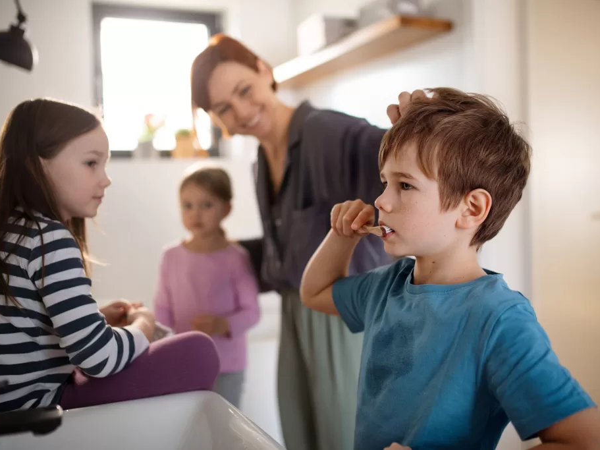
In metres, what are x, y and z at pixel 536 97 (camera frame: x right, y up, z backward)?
(0.68, 0.36, -1.65)

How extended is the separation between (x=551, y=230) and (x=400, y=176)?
122 centimetres

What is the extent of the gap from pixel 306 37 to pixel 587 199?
1173mm

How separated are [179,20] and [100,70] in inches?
18.5

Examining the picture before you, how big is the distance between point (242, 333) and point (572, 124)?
1144 millimetres

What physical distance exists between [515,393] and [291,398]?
82 centimetres

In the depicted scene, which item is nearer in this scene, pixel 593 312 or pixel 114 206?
pixel 593 312

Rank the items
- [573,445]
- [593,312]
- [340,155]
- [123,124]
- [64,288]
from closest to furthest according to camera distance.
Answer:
1. [573,445]
2. [64,288]
3. [340,155]
4. [593,312]
5. [123,124]

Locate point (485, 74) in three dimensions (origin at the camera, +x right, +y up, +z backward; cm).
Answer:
(53, 43, -165)

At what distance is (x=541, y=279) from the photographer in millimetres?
1716

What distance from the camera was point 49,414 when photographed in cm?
47

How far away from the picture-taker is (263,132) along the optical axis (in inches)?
50.0

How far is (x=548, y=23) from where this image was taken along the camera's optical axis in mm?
1656

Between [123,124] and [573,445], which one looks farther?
[123,124]

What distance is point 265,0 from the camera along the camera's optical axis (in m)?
2.57

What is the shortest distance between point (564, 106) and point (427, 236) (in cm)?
125

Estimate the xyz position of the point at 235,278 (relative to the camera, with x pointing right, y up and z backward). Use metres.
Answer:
(-0.17, -0.14, -1.52)

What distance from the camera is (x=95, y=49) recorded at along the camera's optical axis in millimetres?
2145

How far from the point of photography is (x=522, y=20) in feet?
5.42

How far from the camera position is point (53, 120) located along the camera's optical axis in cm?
77

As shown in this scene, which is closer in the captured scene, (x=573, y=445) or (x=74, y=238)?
(x=573, y=445)

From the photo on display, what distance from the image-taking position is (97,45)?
215cm

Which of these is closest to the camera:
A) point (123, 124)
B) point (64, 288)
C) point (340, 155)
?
point (64, 288)
